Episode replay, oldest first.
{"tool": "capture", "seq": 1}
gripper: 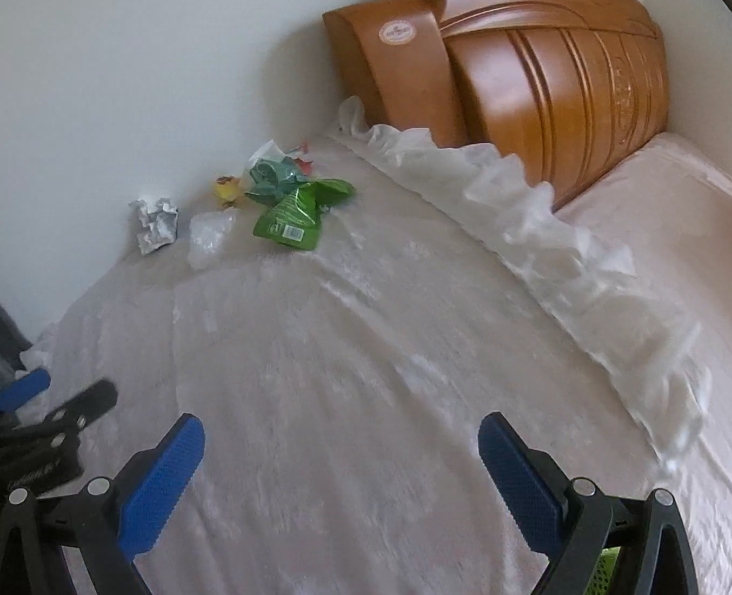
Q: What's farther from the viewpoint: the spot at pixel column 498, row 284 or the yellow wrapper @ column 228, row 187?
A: yellow wrapper @ column 228, row 187
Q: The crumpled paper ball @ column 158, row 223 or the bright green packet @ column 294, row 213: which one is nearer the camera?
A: bright green packet
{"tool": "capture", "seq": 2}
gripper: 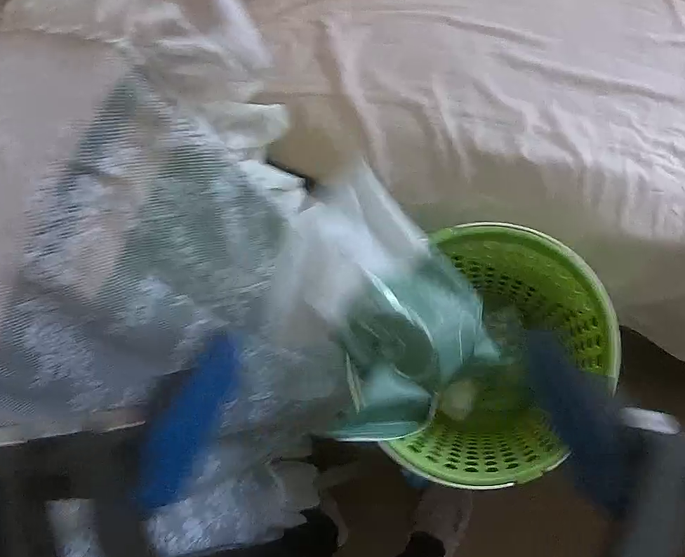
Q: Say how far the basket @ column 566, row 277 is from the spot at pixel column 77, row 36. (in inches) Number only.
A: 20.1
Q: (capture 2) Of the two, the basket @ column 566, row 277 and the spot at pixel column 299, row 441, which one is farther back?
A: spot at pixel column 299, row 441
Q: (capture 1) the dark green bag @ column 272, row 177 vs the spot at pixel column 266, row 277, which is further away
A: dark green bag @ column 272, row 177
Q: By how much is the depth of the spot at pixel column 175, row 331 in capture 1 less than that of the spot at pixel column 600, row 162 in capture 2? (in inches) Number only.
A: 4.9
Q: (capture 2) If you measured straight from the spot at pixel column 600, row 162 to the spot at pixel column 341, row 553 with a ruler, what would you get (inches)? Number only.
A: 37.6
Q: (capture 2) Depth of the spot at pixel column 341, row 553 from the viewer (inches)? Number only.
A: 34.6
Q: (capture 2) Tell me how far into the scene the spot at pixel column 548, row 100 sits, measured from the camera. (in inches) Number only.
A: 18.4
